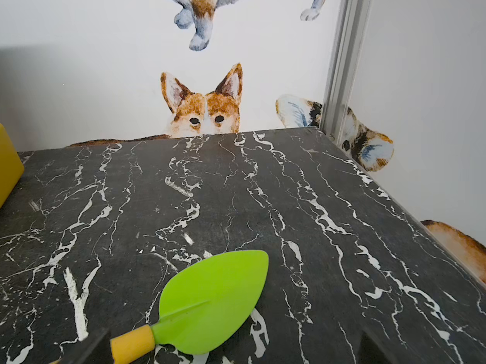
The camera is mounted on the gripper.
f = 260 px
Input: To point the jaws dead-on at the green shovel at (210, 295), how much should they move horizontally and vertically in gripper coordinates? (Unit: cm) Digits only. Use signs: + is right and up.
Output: -2.4, -8.2
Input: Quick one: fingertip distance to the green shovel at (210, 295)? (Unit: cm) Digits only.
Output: 12.9
